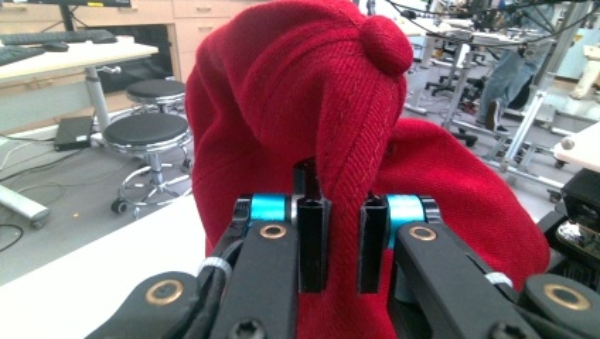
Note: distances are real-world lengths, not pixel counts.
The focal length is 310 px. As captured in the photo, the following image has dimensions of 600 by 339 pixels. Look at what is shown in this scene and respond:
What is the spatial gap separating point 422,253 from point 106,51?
1667 millimetres

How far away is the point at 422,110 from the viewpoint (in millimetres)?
2972

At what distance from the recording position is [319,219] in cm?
8.3

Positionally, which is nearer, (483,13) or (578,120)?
(483,13)

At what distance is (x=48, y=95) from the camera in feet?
4.99

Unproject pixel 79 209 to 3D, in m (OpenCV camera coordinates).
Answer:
(-1.015, 0.186, 1.404)

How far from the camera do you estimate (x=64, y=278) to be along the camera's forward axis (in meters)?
0.37

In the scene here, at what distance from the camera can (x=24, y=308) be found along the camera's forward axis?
1.100 feet

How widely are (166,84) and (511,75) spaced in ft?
8.25

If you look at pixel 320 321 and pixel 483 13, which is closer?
pixel 320 321

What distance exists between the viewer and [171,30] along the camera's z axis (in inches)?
97.88

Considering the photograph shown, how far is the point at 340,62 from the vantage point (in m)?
0.09

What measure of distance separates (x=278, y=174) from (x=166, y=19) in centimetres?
279.0

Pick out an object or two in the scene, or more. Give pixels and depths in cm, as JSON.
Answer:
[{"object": "crown", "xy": [382, 43], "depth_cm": 8.5}]

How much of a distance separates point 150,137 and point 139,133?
61 millimetres

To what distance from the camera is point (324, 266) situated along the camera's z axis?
87 mm

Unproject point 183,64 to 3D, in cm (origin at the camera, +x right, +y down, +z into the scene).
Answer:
(-101.8, -91.8, 266.2)

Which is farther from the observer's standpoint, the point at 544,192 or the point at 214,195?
the point at 544,192
